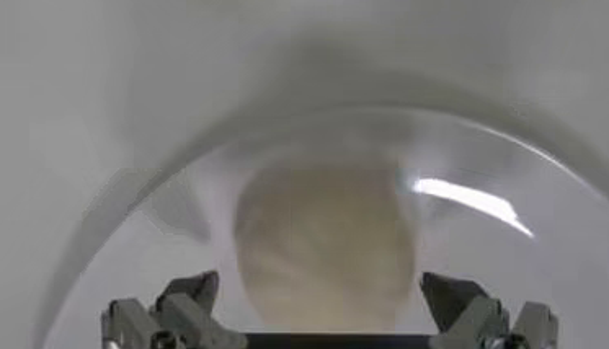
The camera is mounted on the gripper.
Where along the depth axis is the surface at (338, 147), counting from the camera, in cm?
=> approx. 25.1 centimeters
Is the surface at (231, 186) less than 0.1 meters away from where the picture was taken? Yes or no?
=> no
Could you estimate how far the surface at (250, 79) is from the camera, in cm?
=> approx. 26.8 centimeters
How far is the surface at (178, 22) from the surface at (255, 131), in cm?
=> approx. 7.4 centimeters
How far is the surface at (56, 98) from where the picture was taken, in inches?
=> approx. 10.3 inches
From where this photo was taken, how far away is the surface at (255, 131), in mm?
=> approx. 243 millimeters
